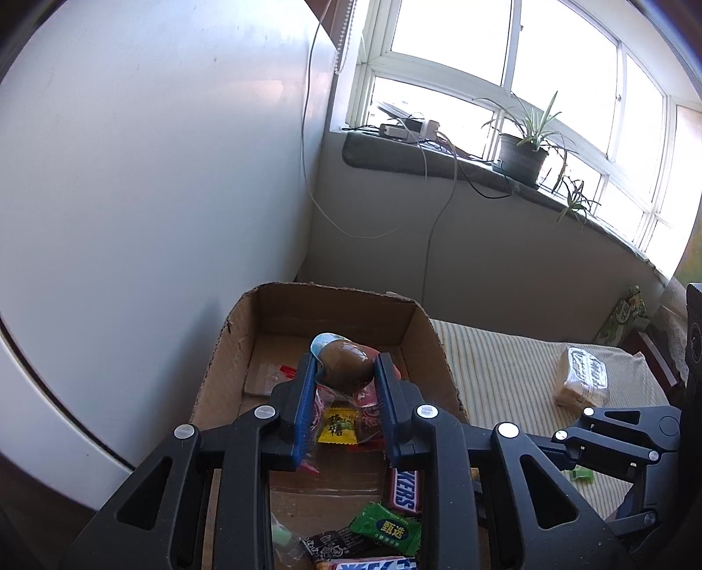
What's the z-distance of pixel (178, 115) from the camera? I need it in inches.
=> Maybe 4.4 inches.
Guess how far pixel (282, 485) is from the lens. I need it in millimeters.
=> It's 149 millimeters away.
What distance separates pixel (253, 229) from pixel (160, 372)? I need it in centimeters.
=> About 19.2 centimeters apart.
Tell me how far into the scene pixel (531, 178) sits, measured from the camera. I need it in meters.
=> About 0.536 meters.
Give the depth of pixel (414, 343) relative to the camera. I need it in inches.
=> 10.1 inches, roughly.
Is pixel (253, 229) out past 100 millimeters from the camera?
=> yes
